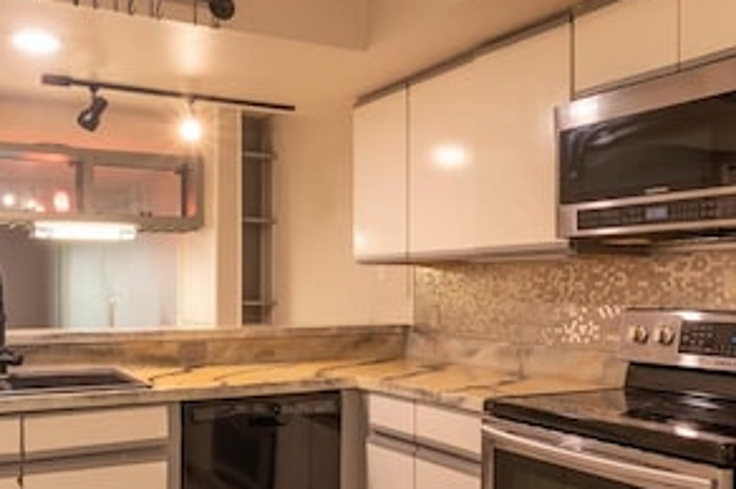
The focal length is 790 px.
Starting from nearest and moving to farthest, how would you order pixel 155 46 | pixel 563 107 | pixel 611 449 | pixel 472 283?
pixel 611 449 → pixel 563 107 → pixel 155 46 → pixel 472 283

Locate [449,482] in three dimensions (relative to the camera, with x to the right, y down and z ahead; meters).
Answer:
(0.26, 0.78, 2.54)

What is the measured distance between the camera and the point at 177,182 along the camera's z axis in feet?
17.1

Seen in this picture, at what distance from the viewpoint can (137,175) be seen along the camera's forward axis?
5.29m

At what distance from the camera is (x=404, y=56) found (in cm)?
308

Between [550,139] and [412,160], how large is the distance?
2.66 ft

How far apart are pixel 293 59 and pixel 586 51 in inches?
44.7

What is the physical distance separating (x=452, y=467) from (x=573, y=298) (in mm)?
796

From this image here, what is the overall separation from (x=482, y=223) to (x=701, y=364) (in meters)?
0.89

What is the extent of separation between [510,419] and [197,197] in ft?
11.0

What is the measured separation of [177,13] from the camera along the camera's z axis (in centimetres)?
262

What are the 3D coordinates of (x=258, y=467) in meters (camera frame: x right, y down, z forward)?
(-0.40, 0.81, 2.82)

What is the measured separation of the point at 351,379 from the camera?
300cm

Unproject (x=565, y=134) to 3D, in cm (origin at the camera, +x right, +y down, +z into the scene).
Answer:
(59, -33, 245)

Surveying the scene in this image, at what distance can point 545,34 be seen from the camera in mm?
2621

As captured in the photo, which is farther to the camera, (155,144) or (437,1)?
(155,144)

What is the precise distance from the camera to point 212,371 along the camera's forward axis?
10.3 ft

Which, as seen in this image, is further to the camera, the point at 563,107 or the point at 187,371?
the point at 187,371

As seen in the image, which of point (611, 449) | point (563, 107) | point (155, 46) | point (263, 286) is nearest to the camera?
point (611, 449)

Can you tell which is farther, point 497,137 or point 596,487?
point 497,137

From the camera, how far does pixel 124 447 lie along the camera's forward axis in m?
2.56

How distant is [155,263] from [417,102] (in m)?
3.94

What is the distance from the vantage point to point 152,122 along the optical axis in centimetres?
473
